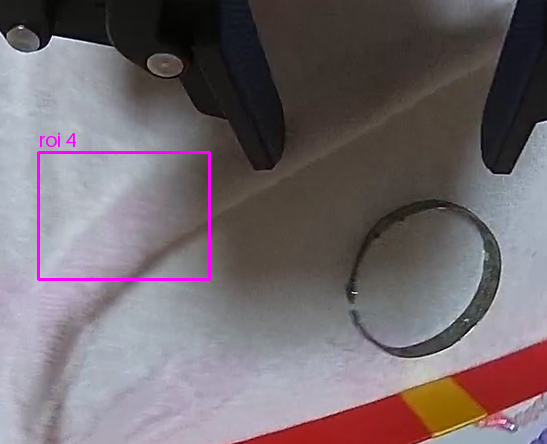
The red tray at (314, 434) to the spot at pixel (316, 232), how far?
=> Looks like 81 millimeters.
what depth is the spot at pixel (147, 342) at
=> About 159 millimeters from the camera.
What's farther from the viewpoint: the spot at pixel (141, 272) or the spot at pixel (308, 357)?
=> The spot at pixel (308, 357).
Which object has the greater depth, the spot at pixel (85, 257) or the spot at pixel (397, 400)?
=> The spot at pixel (397, 400) is further away.
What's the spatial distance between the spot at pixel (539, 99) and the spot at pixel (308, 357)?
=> roughly 125 millimeters
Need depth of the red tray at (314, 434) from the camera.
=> About 181 millimeters.
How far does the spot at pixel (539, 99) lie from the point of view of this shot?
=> It's about 82 millimeters away.
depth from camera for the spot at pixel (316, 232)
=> I'd estimate 161 millimeters.
